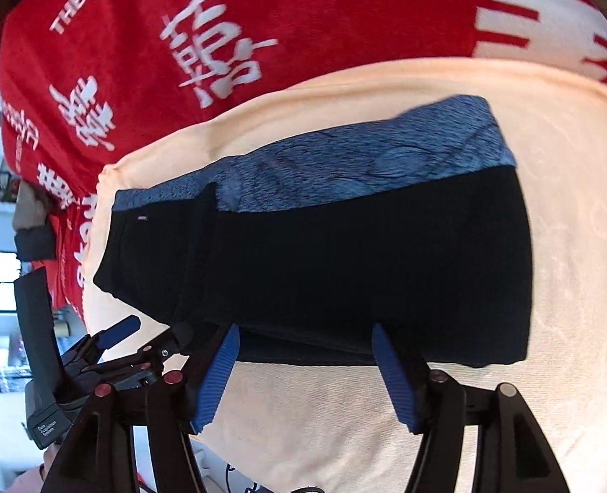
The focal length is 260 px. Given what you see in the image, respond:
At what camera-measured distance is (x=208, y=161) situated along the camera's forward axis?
1.060 feet

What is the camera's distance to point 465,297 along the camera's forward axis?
11.4 cm

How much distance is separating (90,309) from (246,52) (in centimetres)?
63.6

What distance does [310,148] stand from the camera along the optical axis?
0.184 meters

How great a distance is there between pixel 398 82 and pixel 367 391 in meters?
0.252

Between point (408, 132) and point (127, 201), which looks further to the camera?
point (127, 201)

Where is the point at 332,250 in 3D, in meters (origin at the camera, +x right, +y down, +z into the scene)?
(0.018, 0.002, 0.160)

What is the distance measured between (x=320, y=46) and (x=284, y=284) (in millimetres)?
194

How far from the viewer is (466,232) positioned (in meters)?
0.122

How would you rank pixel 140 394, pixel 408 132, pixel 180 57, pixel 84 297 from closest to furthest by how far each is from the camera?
pixel 140 394 → pixel 408 132 → pixel 180 57 → pixel 84 297

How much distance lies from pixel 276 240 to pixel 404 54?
189mm

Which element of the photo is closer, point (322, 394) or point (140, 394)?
point (140, 394)

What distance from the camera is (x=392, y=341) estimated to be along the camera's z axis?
0.100m

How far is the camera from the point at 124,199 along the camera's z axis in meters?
0.373

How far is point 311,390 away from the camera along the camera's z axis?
191mm

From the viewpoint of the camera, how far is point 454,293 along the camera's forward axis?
0.118m

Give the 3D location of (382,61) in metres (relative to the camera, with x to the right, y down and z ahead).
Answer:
(0.068, -0.161, 0.174)
